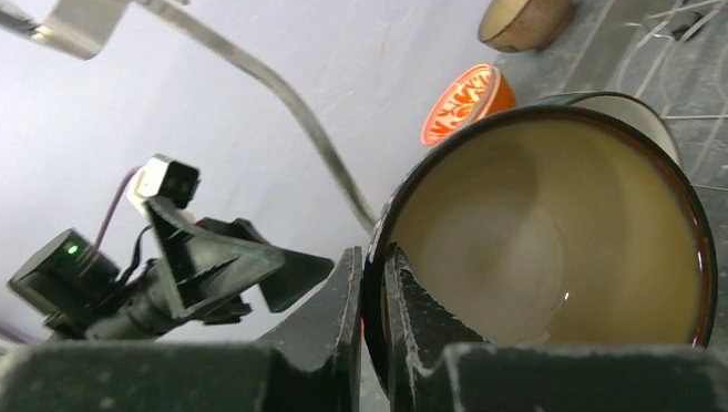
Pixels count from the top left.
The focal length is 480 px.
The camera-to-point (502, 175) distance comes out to 15.6 cm.
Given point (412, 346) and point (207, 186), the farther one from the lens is point (207, 186).
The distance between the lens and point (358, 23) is 72.4 cm.
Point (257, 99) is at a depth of 73.1 cm.
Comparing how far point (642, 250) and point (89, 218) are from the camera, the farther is point (89, 218).
